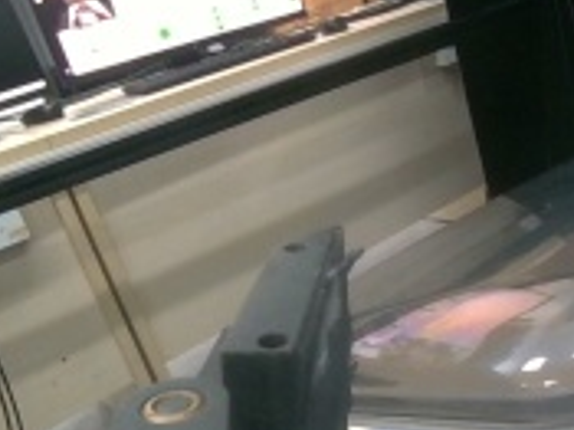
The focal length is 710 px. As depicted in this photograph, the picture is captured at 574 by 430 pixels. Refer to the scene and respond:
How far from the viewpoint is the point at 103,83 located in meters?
1.646

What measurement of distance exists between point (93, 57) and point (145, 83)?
125mm

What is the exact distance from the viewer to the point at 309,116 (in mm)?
1559

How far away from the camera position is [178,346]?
1492mm

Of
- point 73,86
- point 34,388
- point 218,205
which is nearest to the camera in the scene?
point 34,388

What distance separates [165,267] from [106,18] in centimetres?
57.0

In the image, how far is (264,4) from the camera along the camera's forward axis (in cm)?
176.7

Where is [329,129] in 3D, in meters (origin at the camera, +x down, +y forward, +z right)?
(-0.187, 1.587, 0.100)

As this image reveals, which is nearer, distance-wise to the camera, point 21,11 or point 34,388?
point 34,388

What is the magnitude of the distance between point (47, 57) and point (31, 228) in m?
0.455

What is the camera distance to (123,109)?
1.359 meters

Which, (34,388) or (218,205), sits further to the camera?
(218,205)

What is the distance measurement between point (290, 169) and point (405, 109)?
13.10 inches

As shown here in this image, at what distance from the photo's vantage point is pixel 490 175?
138.3cm

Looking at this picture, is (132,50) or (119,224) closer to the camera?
(119,224)

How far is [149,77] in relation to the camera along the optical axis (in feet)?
5.400

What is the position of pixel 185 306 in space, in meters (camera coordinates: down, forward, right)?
(0.187, 1.485, -0.197)

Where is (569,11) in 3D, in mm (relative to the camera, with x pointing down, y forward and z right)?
(-383, 1280, 528)

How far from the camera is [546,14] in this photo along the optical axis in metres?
1.321

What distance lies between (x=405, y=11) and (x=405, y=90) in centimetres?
20.5

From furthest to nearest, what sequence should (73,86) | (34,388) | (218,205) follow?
(73,86) → (218,205) → (34,388)

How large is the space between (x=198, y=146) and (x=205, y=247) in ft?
0.671

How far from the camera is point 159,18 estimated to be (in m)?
1.668
